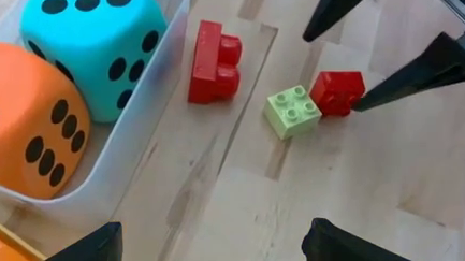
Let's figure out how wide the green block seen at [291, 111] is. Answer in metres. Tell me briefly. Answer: The true width of the green block seen at [291, 111] is 0.035 m.
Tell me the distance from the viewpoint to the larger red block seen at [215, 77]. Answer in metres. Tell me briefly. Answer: The z-distance from the camera to the larger red block seen at [215, 77] is 0.272 m.
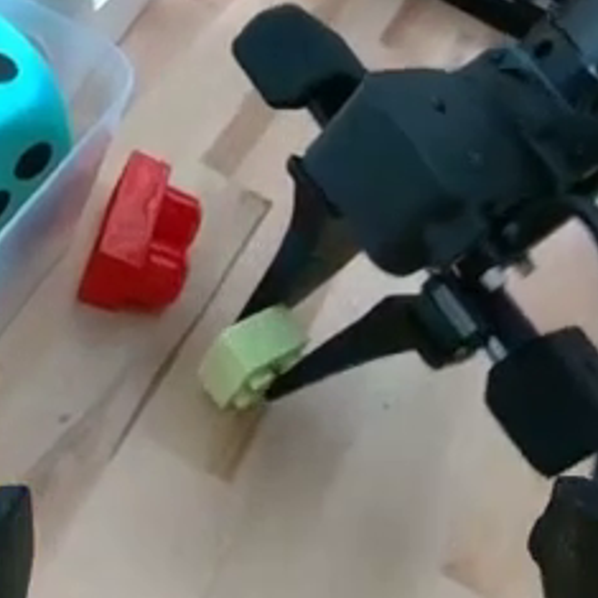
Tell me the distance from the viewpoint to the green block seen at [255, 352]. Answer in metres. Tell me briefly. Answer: The z-distance from the camera to the green block seen at [255, 352] is 0.315 m.
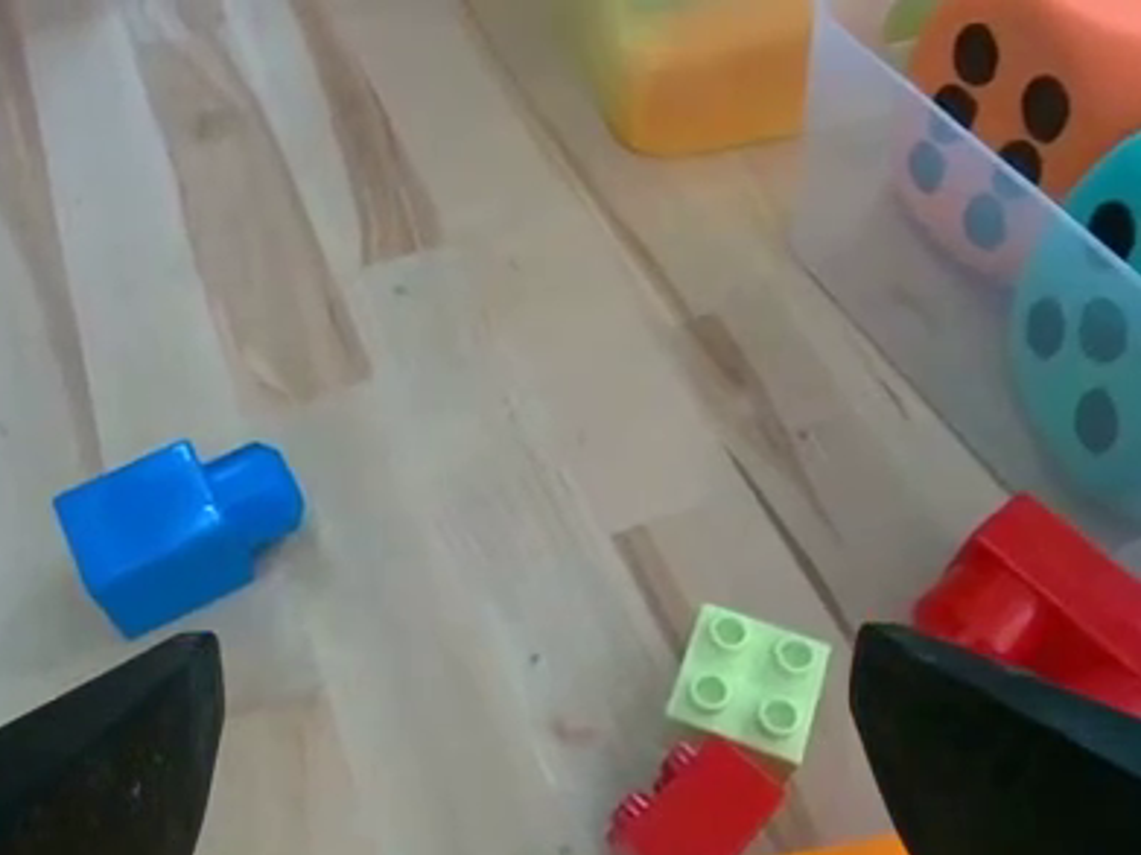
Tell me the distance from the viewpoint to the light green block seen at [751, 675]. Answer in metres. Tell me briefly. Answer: The z-distance from the camera to the light green block seen at [751, 675] is 0.222 m.
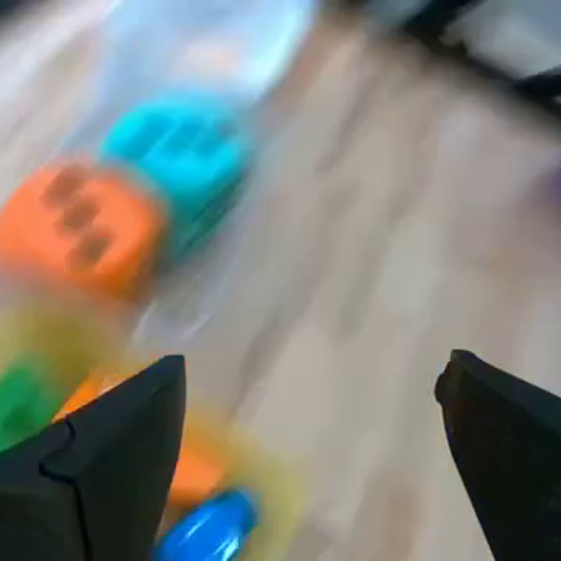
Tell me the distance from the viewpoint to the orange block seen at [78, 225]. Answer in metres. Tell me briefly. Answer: The z-distance from the camera to the orange block seen at [78, 225] is 0.265 m.
